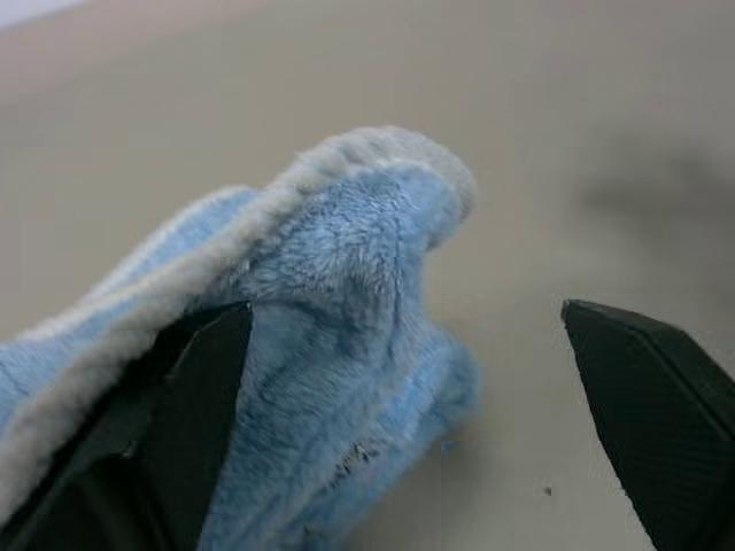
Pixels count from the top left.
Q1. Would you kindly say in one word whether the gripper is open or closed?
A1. Open

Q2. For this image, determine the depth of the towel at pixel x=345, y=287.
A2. 99 mm

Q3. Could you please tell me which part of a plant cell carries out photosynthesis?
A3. The chloroplast

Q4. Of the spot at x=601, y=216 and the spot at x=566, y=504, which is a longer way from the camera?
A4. the spot at x=601, y=216

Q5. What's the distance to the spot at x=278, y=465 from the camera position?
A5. 104 mm

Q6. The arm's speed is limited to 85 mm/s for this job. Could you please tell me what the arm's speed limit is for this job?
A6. The arm's speed limit is 85 mm/s.

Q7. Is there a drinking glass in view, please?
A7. No, there is no drinking glass in view.

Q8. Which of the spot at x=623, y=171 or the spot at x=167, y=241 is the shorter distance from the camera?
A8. the spot at x=167, y=241

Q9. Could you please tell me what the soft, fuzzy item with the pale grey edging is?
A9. It is a fluffy blue cloth, such as a towel.

